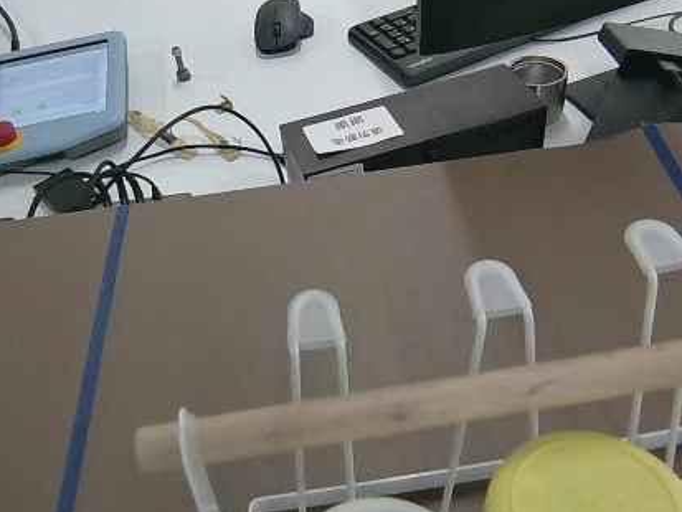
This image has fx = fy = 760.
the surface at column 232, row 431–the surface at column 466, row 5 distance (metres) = 0.467
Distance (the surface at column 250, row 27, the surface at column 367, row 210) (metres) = 0.511
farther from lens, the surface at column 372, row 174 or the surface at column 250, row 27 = surface at column 250, row 27
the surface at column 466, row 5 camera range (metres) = 0.601
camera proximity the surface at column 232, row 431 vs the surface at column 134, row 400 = surface at column 232, row 431
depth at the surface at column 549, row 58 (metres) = 0.759
